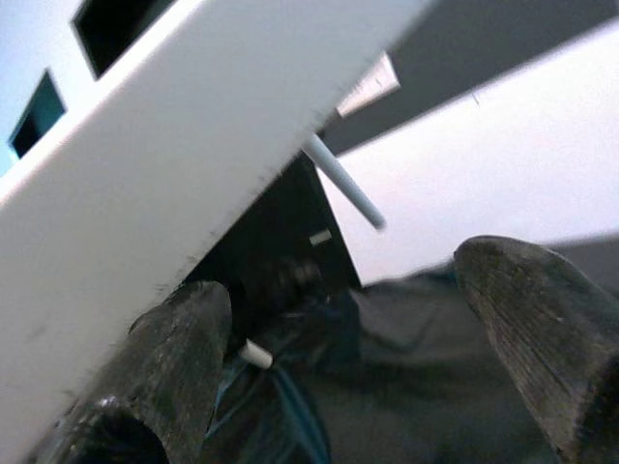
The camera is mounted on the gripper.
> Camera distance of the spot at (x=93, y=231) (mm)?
77
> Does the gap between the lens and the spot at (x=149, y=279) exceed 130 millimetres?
Nope
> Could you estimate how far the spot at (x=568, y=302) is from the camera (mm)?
67
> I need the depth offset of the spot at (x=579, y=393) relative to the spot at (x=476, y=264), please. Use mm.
-33
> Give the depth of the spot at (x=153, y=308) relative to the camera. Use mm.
82
